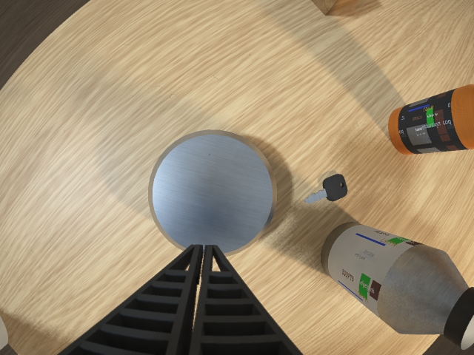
planar fingertip move to the bottle at (401,282):
10 centimetres to the right, 3 centimetres down.
the can forward offset from fingertips along the gripper's axis:
6 centimetres.
tool-frame up/down offset to the surface at (195,100):
5 centimetres up.
shift to point the gripper at the bottle at (435,123):
17 centimetres to the right, 5 centimetres up.
the key L/R of the fingertips:
Right.
depth of the key:
19 centimetres.
the surface at (468,154) vert. offset from the gripper's centerline, wrist cam:
1 centimetre up.
the surface at (398,211) distance from fingertips:
21 centimetres.
